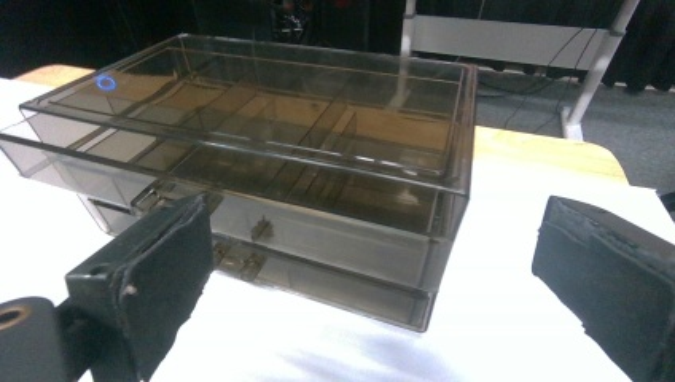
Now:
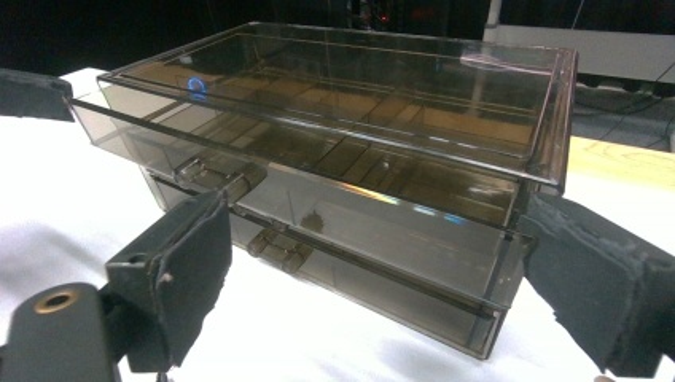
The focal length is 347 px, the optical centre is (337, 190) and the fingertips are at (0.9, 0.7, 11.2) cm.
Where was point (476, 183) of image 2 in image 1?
[402, 190]
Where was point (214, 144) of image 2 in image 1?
[164, 174]
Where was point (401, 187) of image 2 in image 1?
[338, 193]
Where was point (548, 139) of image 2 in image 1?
[457, 155]
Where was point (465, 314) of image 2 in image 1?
[405, 298]
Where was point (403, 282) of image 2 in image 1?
[349, 277]
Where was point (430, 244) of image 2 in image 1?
[369, 248]
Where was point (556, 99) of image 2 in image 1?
[462, 115]
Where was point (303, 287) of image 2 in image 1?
[261, 291]
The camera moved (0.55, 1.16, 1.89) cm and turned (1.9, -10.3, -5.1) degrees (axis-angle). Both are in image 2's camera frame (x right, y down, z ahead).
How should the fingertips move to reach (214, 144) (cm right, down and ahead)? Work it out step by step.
Match in image 1: (164, 174)
Lens distortion: small
Corrected for the turn = (164, 174) rotated by (-1.9, 10.3, 5.1) degrees = (238, 175)
Shift in y = 175 - 144 = 31 px
Pixels from centre = 175 - 190 = -15 px
Depth = (focal length · move down - pixels from centre · move ahead) / shift = (347 · 1.16 - (-15) · 1.89) / 31 = (402.52 - (-28.35)) / 31 = 430.87 / 31 = 13.9 cm
Right of the camera = (x - centre x) · depth / focal length = (214 - 337) · 13.9 / 347 = -4.9 cm
Down from the camera = (y - centre y) · depth / focal length = (144 - 190) · 13.9 / 347 = -1.8 cm
From the fingertips = (right, down, depth) - fingertips = (-4.9, -1.8, 13.9) - (0.9, 0.7, 11.2) = (-5.8, -2.5, 2.7) cm
Between the fingers? no
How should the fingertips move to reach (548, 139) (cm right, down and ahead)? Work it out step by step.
Match in image 1: (457, 155)
Lens distortion: small
Corrected for the turn = (457, 155) rotated by (-1.9, 10.3, 5.1) degrees = (534, 179)
Shift in y = 179 - 139 = 40 px
Pixels from centre = 179 - 190 = -11 px
Depth = (focal length · move down - pixels from centre · move ahead) / shift = (347 · 1.16 - (-11) · 1.89) / 40 = (402.52 - (-20.79)) / 40 = 423.31 / 40 = 10.6 cm
Right of the camera = (x - centre x) · depth / focal length = (548 - 337) · 10.6 / 347 = 6.4 cm
Down from the camera = (y - centre y) · depth / focal length = (139 - 190) · 10.6 / 347 = -1.6 cm
From the fingertips = (right, down, depth) - fingertips = (6.4, -1.6, 10.6) - (0.9, 0.7, 11.2) = (5.5, -2.3, -0.6) cm
Between the fingers? no
